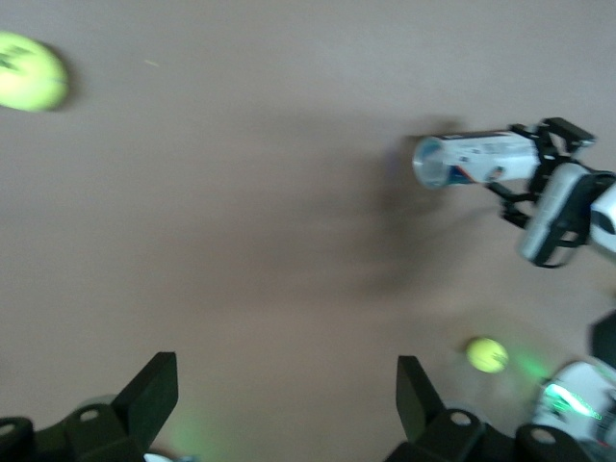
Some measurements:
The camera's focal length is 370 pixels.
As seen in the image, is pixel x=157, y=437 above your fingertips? No.
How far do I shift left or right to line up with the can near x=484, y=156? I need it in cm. 22.7cm right.
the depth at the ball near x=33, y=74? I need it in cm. About 34.5cm.
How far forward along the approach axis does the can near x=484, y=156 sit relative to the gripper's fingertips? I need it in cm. About 31.3cm.
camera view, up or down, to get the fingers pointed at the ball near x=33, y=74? Up.
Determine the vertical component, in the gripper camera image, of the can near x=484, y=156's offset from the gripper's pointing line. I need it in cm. 13.4cm up.
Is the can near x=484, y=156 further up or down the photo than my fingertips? Up.
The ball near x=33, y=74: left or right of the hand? Left.
